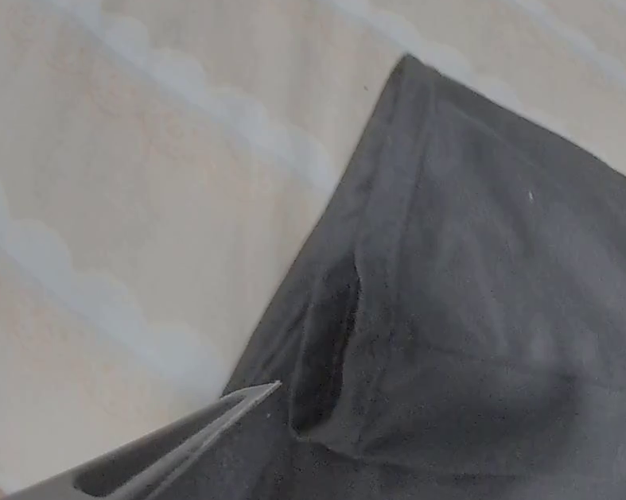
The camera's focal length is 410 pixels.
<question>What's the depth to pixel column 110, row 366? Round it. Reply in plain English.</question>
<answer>Seen from the camera, pixel column 110, row 366 lies at a depth of 13 centimetres.</answer>
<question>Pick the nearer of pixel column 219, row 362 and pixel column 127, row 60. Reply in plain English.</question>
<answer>Of pixel column 219, row 362 and pixel column 127, row 60, the camera is closer to pixel column 219, row 362.</answer>
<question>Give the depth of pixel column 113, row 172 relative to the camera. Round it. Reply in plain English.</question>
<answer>The range from the camera to pixel column 113, row 172 is 14 centimetres.</answer>
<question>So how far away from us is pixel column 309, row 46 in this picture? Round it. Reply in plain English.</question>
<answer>From where the picture was taken, pixel column 309, row 46 is about 16 centimetres away.</answer>
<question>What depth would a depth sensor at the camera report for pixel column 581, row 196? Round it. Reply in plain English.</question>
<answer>The z-distance from the camera to pixel column 581, row 196 is 15 centimetres.</answer>
